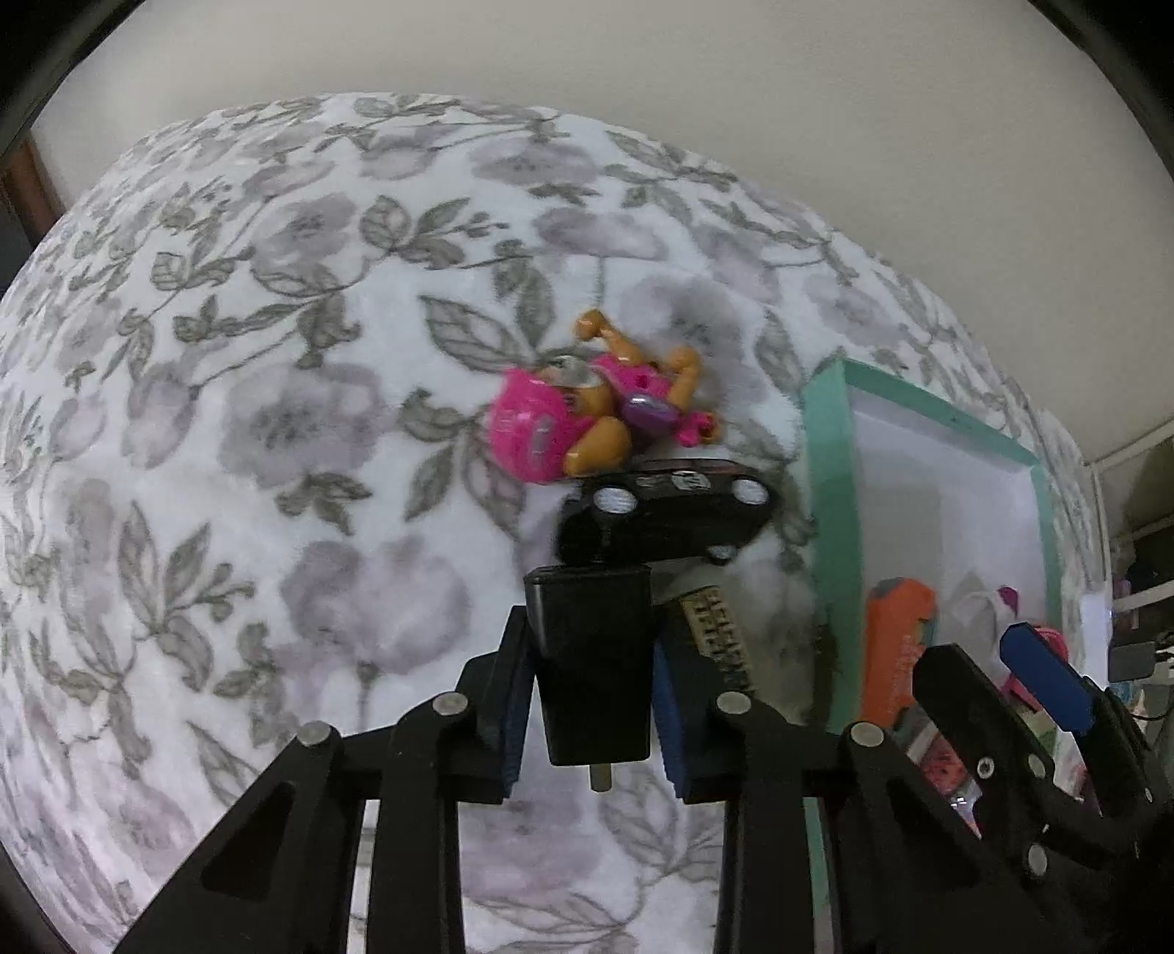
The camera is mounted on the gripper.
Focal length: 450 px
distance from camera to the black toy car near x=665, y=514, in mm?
I'd estimate 128 mm.
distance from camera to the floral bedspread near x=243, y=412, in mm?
I'd estimate 138 mm.
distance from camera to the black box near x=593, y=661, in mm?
I'd estimate 103 mm.
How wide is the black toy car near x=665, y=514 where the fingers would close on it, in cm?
Maybe 3.2 cm.
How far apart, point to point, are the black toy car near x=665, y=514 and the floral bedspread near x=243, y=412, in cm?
It comes to 16.3 cm.
